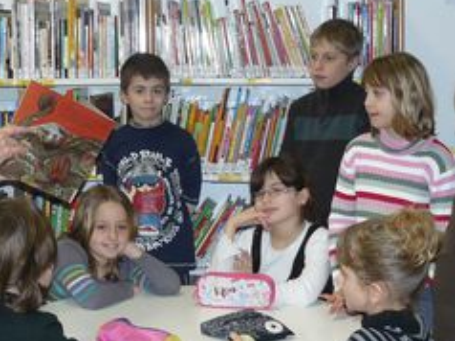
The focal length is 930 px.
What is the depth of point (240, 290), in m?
2.643
